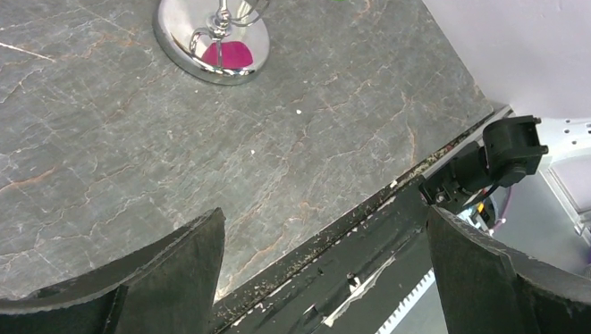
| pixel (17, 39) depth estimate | 15.8 in. |
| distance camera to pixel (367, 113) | 23.3 in. |
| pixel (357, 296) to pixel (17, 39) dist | 17.5 in. |
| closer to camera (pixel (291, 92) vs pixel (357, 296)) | Pixel (357, 296). |
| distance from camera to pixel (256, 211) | 17.5 in. |
